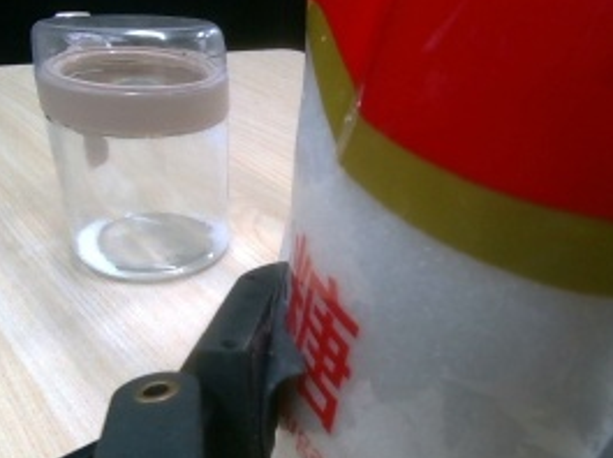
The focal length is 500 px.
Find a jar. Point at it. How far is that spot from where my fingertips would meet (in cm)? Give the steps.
Where the fingertips would meet: at (395, 295), depth ≈ 11.2 cm
Jar: at (133, 151), depth ≈ 20.8 cm
Ahead = object depth − fingertip depth = 20.8 − 11.2 = 9.6 cm
Right of the fingertips ≈ -10.1 cm
Down from the fingertips ≈ -5.4 cm
Total distance = √(ahead² + right² + down²) = √(9.6² + (-10.1)² + (-5.4)²) = 14.9 cm
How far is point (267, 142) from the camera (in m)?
0.418
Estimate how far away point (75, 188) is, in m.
0.218
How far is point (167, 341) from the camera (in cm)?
21.6
